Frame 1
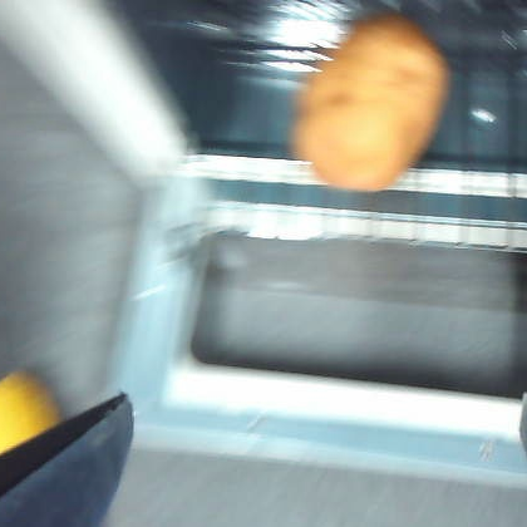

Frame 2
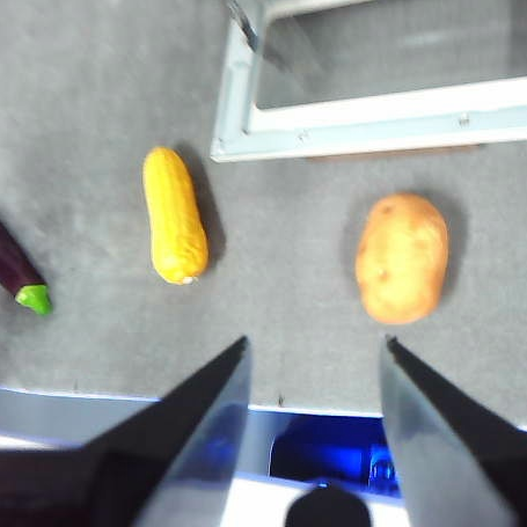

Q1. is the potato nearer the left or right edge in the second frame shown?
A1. right

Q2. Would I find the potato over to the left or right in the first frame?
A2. right

